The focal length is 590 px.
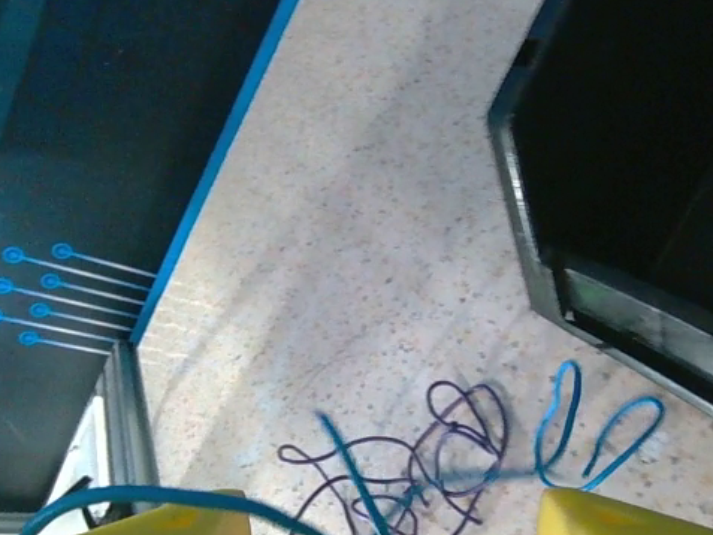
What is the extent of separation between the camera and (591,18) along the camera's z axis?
13.3 cm

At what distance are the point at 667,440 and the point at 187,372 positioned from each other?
385 mm

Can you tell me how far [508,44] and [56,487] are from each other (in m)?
0.722

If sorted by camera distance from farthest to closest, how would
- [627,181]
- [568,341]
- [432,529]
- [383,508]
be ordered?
[383,508] > [432,529] > [568,341] > [627,181]

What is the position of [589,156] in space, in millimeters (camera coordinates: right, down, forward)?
(59, -28, 147)

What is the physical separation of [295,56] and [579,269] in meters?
0.388

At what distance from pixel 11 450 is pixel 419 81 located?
650 millimetres

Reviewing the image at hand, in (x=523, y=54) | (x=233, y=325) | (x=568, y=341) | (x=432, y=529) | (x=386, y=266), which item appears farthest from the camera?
(x=233, y=325)

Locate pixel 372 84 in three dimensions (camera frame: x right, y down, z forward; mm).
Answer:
(10, -110, 360)

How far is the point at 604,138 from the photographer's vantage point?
14.7 centimetres

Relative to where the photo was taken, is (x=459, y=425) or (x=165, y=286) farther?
(x=165, y=286)

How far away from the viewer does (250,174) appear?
48.1cm

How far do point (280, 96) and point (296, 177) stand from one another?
105mm

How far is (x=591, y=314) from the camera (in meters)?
0.151

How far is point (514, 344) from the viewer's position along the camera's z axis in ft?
0.698

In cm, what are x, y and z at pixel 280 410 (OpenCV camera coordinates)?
(-4.4, 8.2, 33.5)

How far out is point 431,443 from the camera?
232mm

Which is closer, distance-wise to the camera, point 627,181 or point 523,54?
point 523,54

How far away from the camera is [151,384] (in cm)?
53.4

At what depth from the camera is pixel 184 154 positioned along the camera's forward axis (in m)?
0.610

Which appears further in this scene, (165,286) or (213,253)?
(165,286)

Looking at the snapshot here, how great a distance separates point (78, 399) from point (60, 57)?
0.378 metres

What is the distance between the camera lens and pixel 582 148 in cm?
14.5
